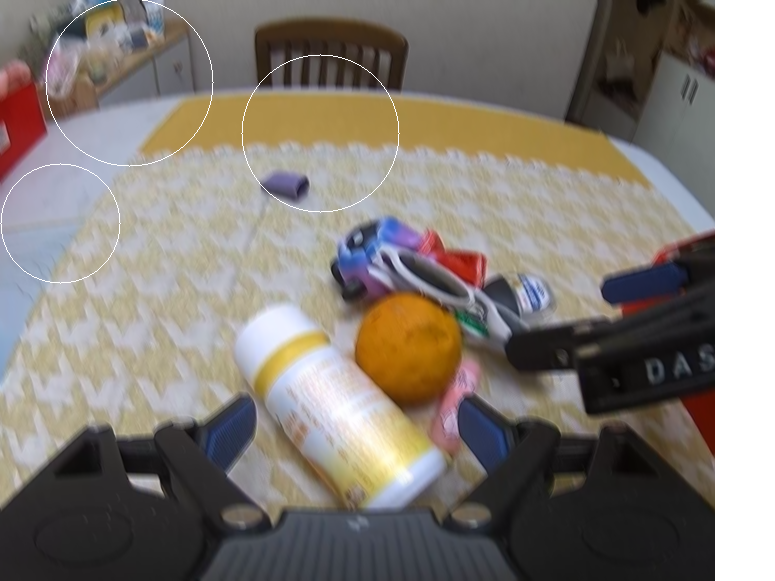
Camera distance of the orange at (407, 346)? 6.7 inches
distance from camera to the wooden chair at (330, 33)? 35.9 inches
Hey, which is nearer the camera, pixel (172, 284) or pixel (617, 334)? pixel (617, 334)
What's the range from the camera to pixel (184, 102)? 18.7 inches
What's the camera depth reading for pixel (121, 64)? 23.4 inches
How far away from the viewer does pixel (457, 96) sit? 45.1 inches
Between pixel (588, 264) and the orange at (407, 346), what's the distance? 8.7 inches
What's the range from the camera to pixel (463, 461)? 7.0 inches
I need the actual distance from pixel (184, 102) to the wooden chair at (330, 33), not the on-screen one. 25.4 inches
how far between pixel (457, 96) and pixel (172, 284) 47.0 inches
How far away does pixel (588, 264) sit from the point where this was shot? 11.6 inches
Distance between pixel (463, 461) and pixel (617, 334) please 4.3 inches
